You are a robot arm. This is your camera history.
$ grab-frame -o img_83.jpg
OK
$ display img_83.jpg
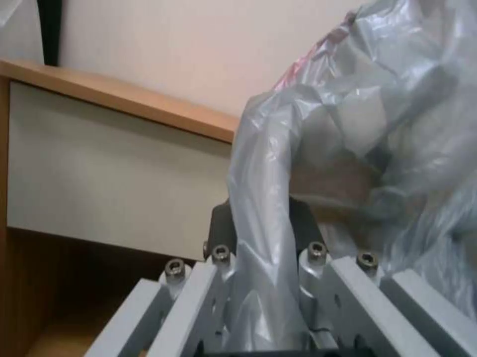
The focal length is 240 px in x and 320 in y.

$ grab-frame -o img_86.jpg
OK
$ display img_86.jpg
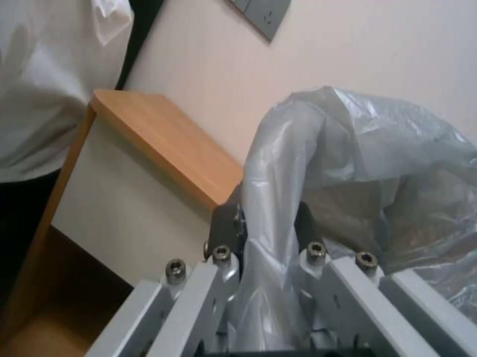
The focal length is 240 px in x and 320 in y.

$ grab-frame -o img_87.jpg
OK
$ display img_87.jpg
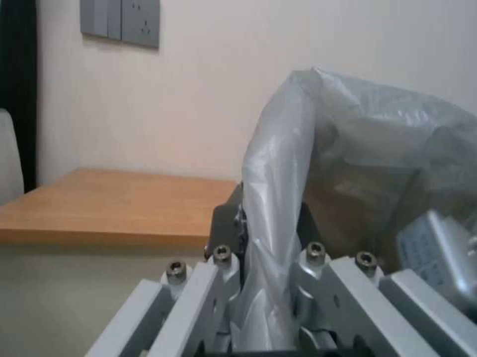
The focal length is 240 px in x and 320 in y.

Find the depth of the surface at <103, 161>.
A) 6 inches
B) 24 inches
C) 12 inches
B

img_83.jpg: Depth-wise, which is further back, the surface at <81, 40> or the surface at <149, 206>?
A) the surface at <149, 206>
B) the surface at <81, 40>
B

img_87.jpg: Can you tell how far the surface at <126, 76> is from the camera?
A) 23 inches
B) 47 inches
A

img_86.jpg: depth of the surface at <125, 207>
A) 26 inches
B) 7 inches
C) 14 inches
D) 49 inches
C

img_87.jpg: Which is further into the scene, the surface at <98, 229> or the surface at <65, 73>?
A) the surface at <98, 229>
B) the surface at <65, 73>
B

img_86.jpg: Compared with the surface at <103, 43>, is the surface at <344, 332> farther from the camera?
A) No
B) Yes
A

